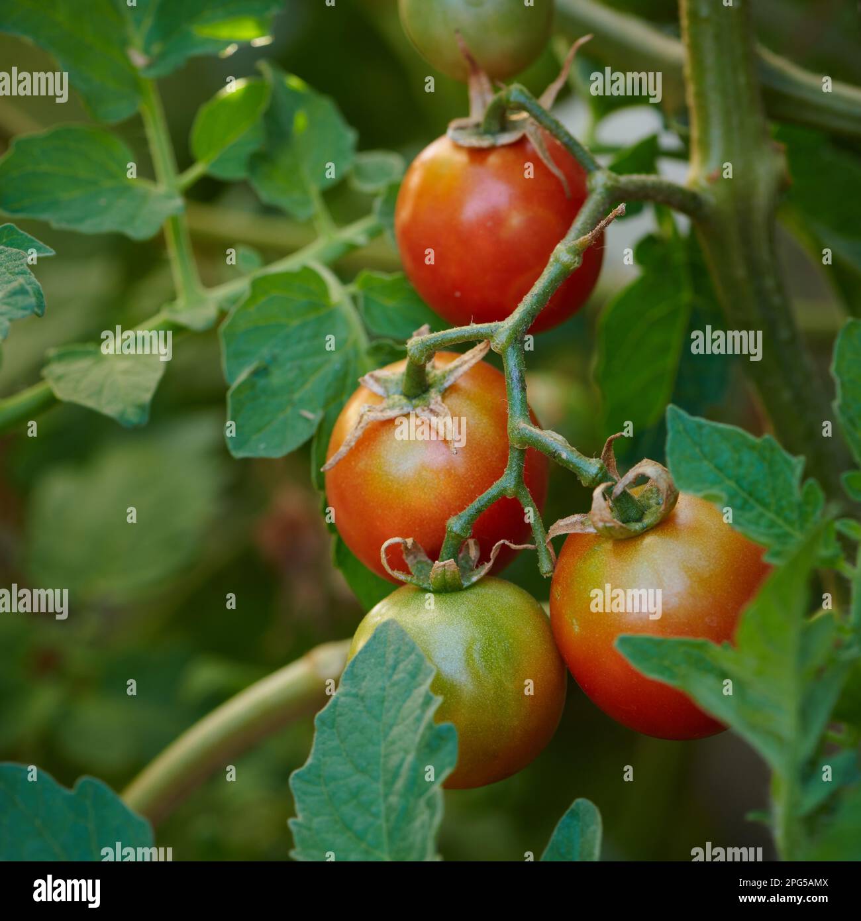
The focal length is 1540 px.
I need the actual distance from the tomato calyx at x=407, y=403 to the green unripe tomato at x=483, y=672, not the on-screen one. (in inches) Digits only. 2.4
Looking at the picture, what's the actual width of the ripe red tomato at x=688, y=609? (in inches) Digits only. 1.9
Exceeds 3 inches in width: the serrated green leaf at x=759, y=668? No
